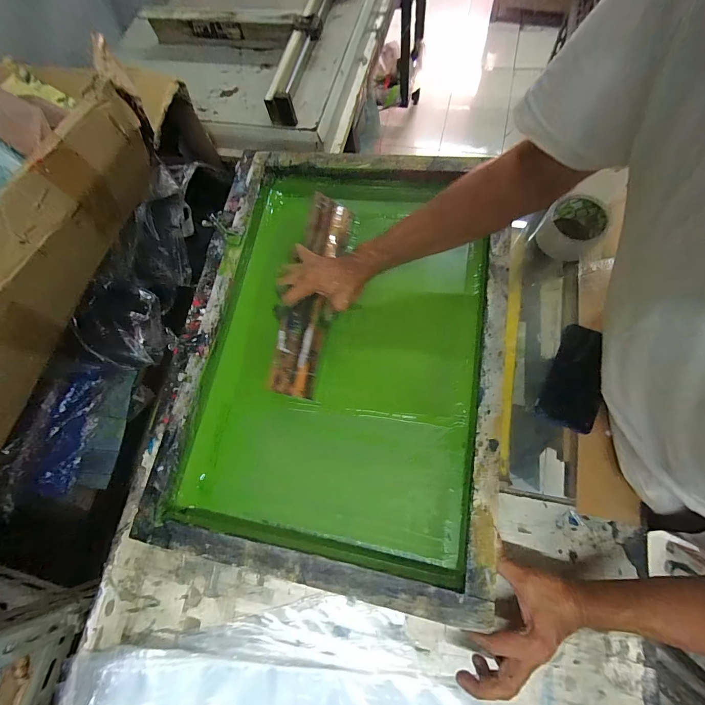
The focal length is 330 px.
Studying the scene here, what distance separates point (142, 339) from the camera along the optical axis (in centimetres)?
59.8

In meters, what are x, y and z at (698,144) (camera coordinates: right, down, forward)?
(0.199, -0.119, 0.187)

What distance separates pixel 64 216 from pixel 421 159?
0.515 m

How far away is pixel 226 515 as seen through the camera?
1.522 feet

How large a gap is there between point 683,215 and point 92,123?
532mm

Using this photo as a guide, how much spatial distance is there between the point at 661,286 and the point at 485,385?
22.8 cm

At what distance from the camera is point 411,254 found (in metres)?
0.449

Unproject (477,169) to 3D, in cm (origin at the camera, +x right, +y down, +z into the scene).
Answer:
(15.0, -21.9, 39.0)

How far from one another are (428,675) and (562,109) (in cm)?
60.8

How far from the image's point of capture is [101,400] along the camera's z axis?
0.685 metres

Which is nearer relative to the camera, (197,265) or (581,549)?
(581,549)

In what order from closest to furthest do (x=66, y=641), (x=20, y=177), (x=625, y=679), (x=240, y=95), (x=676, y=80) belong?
(x=676, y=80) < (x=20, y=177) < (x=625, y=679) < (x=66, y=641) < (x=240, y=95)

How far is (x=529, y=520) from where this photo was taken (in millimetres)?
433

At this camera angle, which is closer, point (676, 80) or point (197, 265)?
point (676, 80)

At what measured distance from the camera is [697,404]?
0.222 metres

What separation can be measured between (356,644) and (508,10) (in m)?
2.518

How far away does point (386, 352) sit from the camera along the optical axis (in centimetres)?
51.4

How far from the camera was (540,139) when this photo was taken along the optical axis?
291 millimetres

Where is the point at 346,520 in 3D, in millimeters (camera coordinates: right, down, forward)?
(-8, 232, 450)

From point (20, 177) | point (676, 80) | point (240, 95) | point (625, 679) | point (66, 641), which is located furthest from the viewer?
point (240, 95)

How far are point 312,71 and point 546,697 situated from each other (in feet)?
3.613

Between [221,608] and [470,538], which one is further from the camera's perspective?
[221,608]

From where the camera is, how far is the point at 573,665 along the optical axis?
1.260 ft
